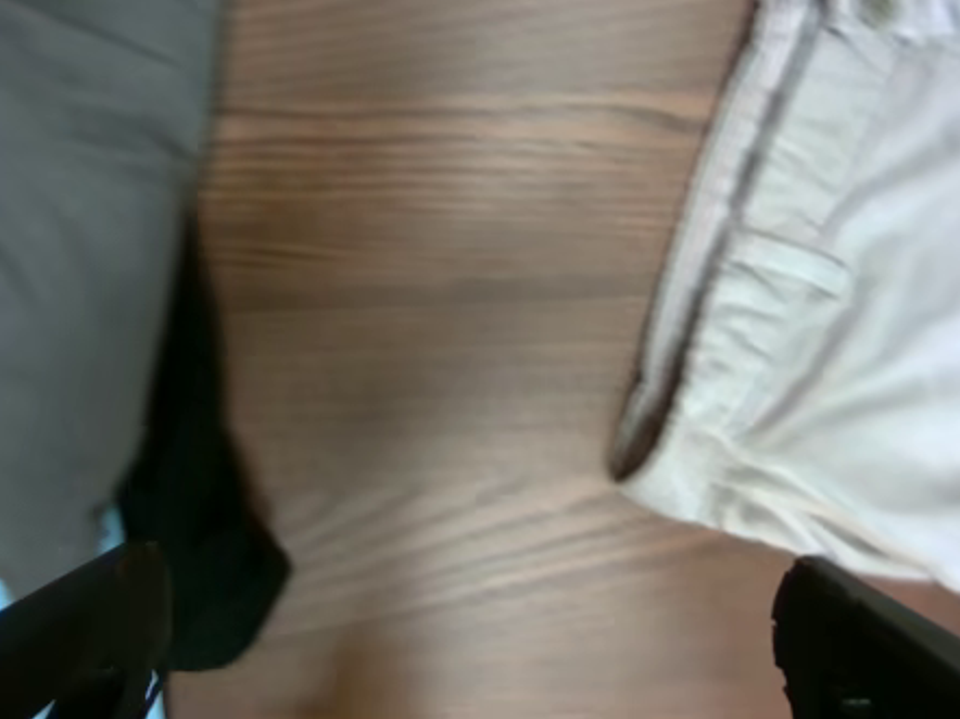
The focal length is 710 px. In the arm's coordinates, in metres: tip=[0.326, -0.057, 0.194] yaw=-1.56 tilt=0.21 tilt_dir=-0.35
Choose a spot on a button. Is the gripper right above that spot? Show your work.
Button: pixel (878, 1)
Where the gripper would land: (439, 286)
Error right in the picture ≈ 0.170 m
Error up in the picture ≈ 0.112 m
Picture right, in the arm's axes = (cos(yaw), sin(yaw)) = (cos(-1.56), sin(-1.56)) = (0.011, -1.000)
Picture up, in the arm's axes = (-sin(yaw), cos(yaw)) = (1.000, 0.011)
Move = error right * picture right + error up * picture up = 0.170 * (0.011, -1.000) + 0.112 * (1.000, 0.011) = (0.114, -0.169) m
Target = tip + move = (0.326, -0.057) + (0.114, -0.169) = (0.440, -0.226) m
Distance to move = sqrt(0.114^2 + (-0.169)^2) = 0.204 m
Lined up (within 0.02 m)? 0.204 >= 0.02, so no
